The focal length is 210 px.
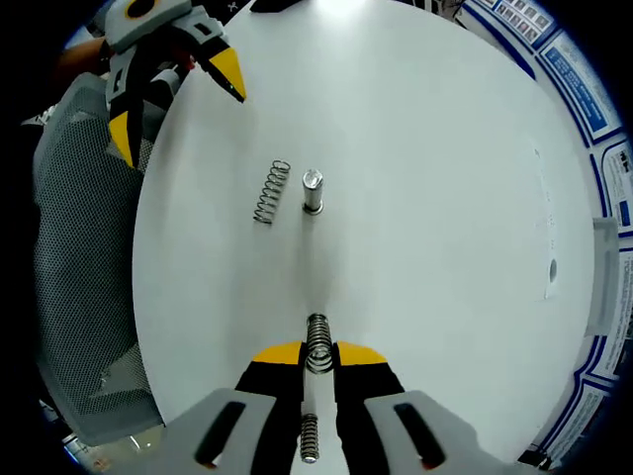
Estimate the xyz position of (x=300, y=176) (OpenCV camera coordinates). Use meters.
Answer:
(-0.017, -0.057, 0.166)

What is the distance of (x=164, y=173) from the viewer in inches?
6.37

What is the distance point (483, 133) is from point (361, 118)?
175mm

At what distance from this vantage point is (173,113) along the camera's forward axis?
0.548 ft

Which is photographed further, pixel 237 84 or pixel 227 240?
pixel 227 240

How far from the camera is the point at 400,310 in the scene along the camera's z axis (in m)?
0.162

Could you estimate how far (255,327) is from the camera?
156 mm

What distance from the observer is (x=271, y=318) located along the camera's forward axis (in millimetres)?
157

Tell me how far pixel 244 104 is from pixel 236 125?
29 millimetres

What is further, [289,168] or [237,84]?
[289,168]

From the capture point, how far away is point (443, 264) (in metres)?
0.166

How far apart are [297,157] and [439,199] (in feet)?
0.445

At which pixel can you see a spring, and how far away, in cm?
[317, 339], 12.1 cm

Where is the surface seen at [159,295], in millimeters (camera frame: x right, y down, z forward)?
(-156, 49, 154)

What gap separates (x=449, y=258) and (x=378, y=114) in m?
0.156

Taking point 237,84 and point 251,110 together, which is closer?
point 237,84

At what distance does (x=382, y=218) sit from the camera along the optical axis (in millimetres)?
166

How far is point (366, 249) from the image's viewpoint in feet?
0.538
